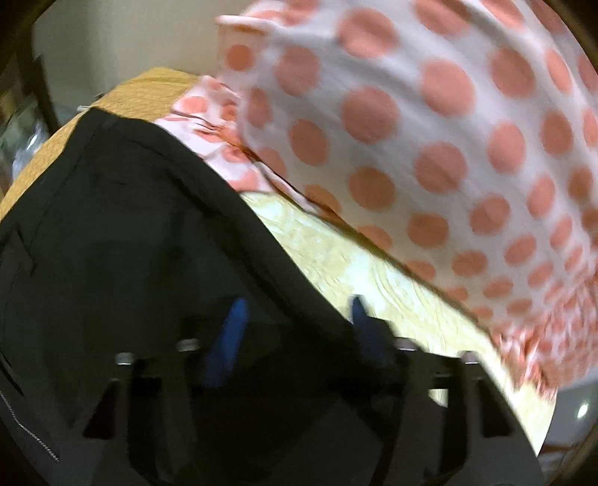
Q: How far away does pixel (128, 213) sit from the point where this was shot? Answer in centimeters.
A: I'd estimate 11.3 cm.
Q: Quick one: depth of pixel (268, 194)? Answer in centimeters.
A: Pixel (268, 194) sits about 16.5 cm away.
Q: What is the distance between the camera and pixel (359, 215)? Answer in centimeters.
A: It's about 14.6 cm away.
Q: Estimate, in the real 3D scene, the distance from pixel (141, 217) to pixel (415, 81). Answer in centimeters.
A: Somewhere around 16.6 cm.
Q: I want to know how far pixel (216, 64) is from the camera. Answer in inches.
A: About 8.6 in from the camera.
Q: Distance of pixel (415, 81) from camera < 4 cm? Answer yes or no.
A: no
